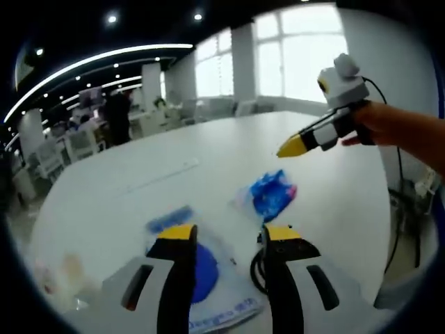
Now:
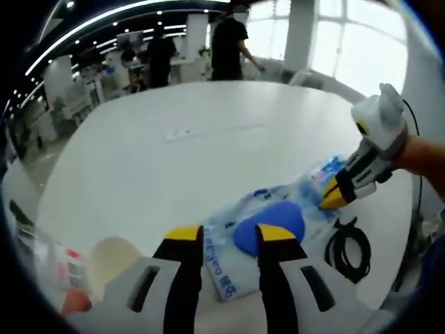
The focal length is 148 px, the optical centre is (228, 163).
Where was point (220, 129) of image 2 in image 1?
[156, 178]
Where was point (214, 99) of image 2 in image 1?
[157, 151]
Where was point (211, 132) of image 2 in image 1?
[148, 182]
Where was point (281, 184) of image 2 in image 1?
[201, 215]
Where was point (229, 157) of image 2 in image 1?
[158, 201]
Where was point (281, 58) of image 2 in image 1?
[231, 93]
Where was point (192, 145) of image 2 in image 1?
[132, 195]
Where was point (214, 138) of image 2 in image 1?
[149, 187]
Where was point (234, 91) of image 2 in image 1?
[177, 139]
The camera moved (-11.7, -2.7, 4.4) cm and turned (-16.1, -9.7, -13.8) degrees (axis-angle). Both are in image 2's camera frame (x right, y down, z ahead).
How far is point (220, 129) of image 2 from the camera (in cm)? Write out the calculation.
In image 1: (156, 178)
Lens distortion: too large to triangulate
Depth by eye ~ 38.1 cm
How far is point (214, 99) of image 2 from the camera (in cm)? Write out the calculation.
In image 1: (157, 151)
Lens distortion: too large to triangulate
Depth by eye ~ 56.0 cm
